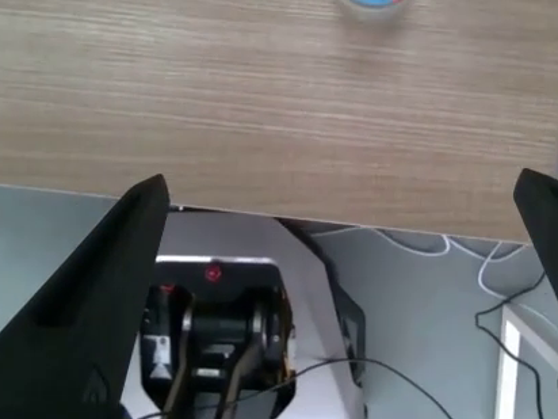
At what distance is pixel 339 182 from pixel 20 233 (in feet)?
3.59

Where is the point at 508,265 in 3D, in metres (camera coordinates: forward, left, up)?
(0.976, -0.523, -0.126)

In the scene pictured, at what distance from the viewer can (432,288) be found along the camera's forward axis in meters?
1.01

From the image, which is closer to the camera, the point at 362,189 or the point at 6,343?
the point at 6,343

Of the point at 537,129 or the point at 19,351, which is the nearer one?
the point at 19,351

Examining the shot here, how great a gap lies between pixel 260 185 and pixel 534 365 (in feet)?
3.13

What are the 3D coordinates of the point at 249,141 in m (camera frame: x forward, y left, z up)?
(0.330, 0.021, 0.050)

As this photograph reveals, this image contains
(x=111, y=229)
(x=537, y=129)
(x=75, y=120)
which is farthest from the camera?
(x=75, y=120)

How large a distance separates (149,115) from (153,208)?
0.25m

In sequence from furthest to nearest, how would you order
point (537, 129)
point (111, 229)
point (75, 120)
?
point (75, 120) > point (537, 129) > point (111, 229)

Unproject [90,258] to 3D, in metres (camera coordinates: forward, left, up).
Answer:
(0.089, 0.037, -0.010)

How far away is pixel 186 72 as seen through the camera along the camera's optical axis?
1.098 ft

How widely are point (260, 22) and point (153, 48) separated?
0.274ft

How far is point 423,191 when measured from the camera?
31.2 centimetres

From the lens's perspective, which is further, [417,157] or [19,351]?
[417,157]

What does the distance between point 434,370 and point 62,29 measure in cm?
100.4

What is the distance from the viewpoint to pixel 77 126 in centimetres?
35.4

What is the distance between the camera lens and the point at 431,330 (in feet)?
3.34

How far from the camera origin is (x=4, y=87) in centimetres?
36.3

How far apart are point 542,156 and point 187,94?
0.850 ft

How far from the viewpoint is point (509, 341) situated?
3.209 feet

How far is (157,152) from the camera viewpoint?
0.34 m

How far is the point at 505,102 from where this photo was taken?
297mm
